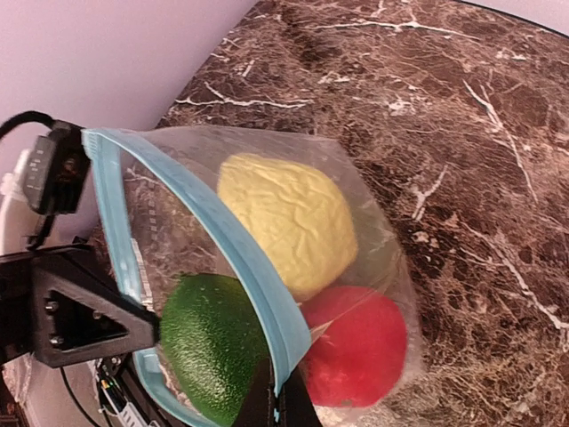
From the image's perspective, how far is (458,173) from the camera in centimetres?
27.6

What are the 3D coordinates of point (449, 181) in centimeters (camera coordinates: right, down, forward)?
(17.8, -3.3, 27.8)

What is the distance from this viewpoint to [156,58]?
50.9 cm

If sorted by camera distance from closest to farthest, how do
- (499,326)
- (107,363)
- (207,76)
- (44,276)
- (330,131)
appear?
(44,276) → (499,326) → (330,131) → (107,363) → (207,76)

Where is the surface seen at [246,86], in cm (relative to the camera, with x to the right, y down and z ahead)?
(-4.7, -20.3, 45.6)

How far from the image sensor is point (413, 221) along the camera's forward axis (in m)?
0.283

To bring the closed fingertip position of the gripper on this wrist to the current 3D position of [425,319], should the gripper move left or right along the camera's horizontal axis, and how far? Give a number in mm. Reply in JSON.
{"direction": "right", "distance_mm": 138}

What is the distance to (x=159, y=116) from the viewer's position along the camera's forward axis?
576 mm

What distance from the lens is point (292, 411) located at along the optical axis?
62mm

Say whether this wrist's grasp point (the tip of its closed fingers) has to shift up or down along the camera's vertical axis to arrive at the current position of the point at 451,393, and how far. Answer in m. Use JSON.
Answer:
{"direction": "down", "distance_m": 0.112}

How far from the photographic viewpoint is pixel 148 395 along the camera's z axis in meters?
0.350

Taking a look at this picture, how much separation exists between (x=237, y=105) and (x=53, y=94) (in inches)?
13.07

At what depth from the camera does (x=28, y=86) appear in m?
0.361

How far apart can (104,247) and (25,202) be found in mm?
403

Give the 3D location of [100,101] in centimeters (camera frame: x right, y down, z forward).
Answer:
(-32.6, -20.8, 47.4)

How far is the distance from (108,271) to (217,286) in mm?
426

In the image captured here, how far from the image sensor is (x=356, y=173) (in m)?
0.327

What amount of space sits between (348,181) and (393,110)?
0.107 m

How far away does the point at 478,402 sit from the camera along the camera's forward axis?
7.78 inches

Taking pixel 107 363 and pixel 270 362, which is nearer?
pixel 270 362

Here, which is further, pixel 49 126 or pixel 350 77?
pixel 350 77

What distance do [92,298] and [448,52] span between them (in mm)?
450

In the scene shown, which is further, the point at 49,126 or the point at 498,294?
the point at 498,294

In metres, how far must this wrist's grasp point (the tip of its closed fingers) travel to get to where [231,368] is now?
0.030

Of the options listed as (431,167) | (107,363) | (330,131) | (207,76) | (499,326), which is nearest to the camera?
(499,326)

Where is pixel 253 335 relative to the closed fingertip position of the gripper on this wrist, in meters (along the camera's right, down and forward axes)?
(-0.010, -0.001, 0.027)

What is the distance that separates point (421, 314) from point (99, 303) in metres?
0.259
